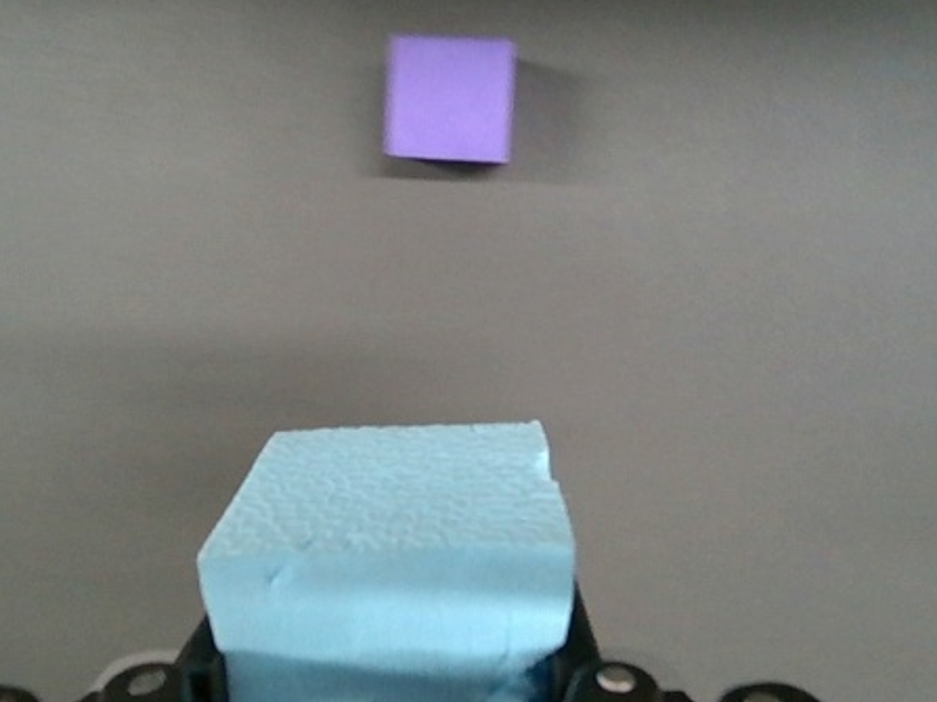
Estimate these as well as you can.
- The purple block seen at column 449, row 84 width?
[A] 136 mm
[B] 63 mm
- [B]
- Let me know the depth of the light blue block seen at column 384, row 566.
[A] 197 mm
[B] 126 mm
[C] 309 mm
[D] 80 mm
- [B]
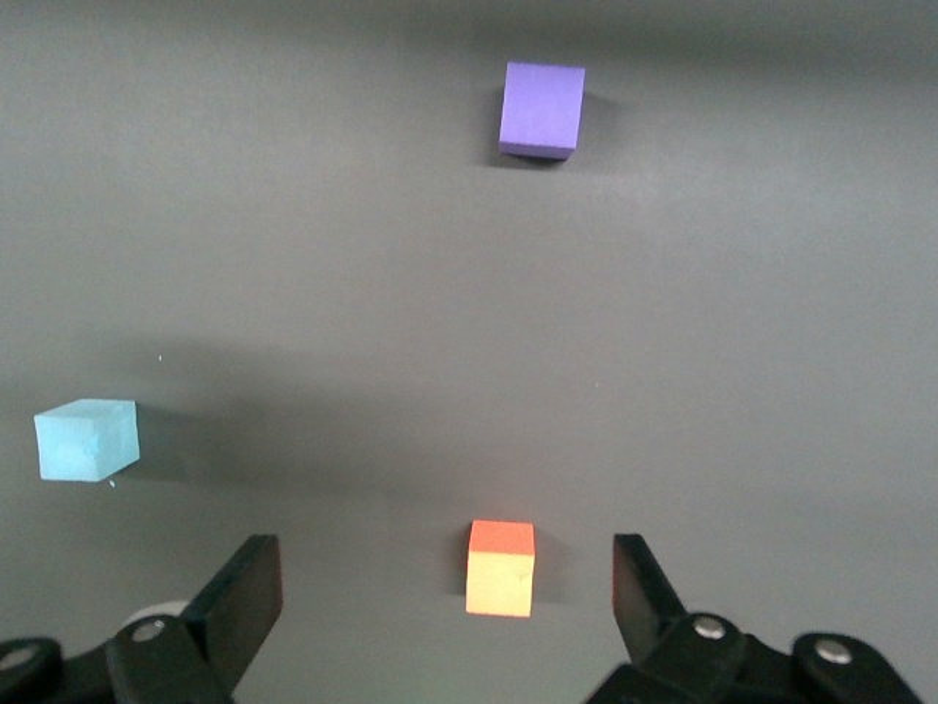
- The orange block seen at column 500, row 575 width?
[A] 60 mm
[B] 40 mm
[C] 130 mm
[D] 88 mm
- [A]
- Let me know the depth of the light blue block seen at column 85, row 436.
[A] 1002 mm
[B] 269 mm
[C] 140 mm
[D] 520 mm
- [D]
